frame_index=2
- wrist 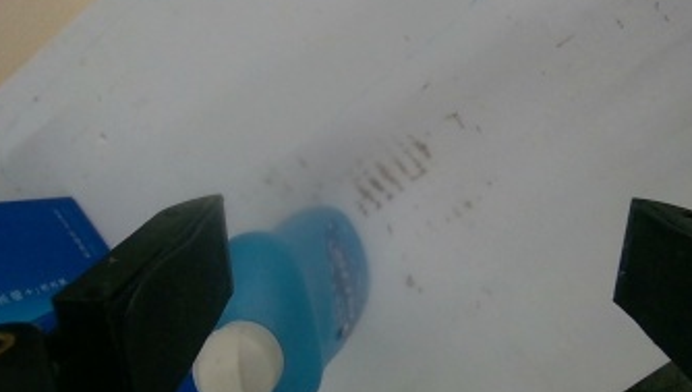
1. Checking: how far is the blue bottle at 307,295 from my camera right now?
around 211 mm
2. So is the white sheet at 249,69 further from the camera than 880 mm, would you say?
no
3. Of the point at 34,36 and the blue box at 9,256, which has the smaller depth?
the blue box at 9,256
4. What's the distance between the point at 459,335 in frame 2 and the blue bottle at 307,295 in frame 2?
around 184 mm
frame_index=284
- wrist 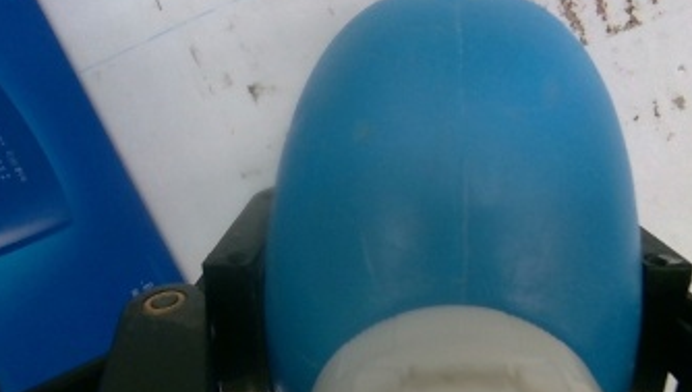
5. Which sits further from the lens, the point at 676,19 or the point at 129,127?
the point at 129,127
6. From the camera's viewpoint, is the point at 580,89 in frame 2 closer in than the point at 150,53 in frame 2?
yes
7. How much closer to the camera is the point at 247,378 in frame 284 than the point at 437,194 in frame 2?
264 mm
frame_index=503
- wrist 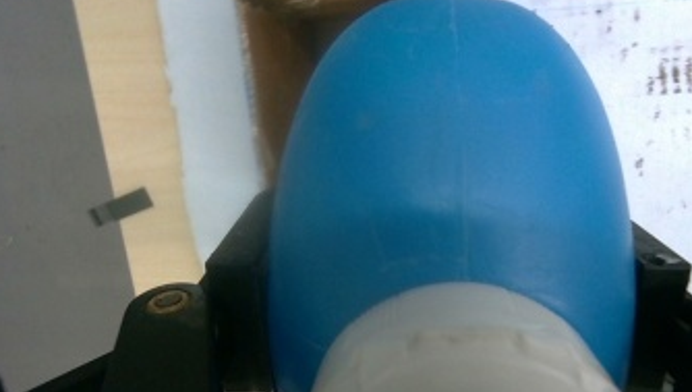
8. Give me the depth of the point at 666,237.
around 398 mm
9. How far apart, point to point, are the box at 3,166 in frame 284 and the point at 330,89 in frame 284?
around 159 mm
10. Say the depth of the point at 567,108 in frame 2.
around 323 mm
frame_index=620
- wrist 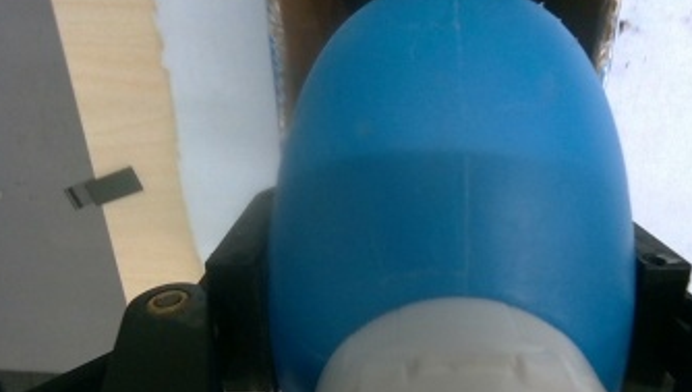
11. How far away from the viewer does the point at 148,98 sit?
around 343 mm
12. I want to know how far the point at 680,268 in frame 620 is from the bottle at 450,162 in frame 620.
around 44 mm
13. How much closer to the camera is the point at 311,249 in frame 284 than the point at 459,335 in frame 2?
276 mm
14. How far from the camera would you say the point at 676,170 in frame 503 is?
around 381 mm
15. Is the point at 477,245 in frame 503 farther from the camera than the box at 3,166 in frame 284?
no
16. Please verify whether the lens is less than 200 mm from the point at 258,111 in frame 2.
no
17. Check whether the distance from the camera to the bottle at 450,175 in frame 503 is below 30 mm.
no
